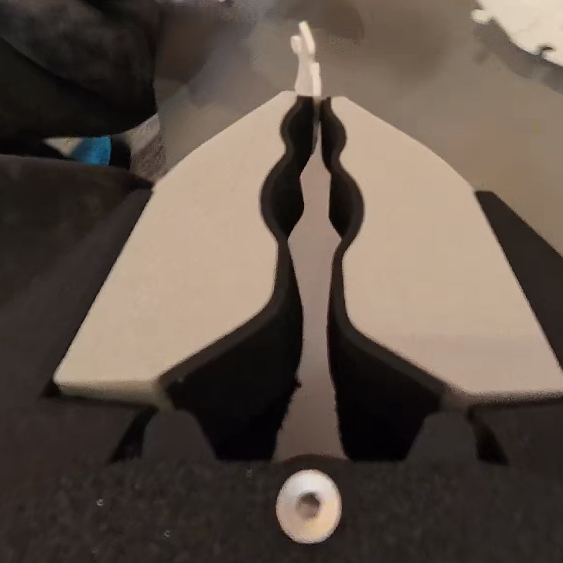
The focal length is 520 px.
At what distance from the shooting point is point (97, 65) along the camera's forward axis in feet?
1.030

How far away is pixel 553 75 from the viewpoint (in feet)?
0.541

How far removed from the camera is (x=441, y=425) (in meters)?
0.064

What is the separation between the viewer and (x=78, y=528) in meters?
0.056

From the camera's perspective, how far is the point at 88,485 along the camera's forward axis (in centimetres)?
5.9

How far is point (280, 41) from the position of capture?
0.891ft

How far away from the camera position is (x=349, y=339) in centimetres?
7.3

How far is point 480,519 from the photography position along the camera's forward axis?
2.16 inches
